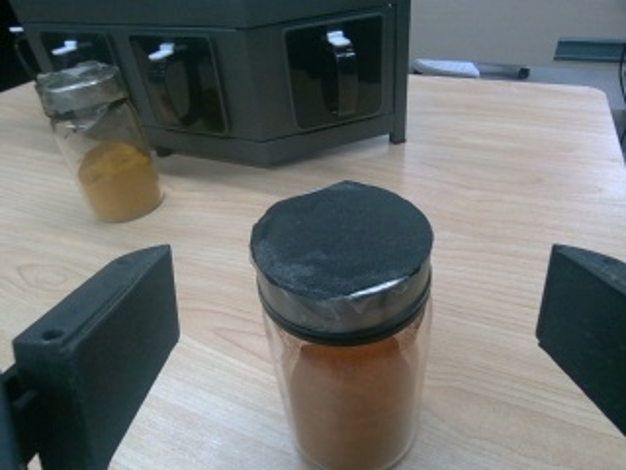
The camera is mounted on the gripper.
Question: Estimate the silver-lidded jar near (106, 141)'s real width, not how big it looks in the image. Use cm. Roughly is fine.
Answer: 5 centimetres.

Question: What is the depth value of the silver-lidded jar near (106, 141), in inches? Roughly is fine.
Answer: 11 inches.

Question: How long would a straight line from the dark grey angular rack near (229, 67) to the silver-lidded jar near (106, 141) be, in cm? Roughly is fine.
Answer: 11 centimetres.

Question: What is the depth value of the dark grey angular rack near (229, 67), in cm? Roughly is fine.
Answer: 33 centimetres.

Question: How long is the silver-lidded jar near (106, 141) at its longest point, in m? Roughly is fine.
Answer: 0.11 metres.

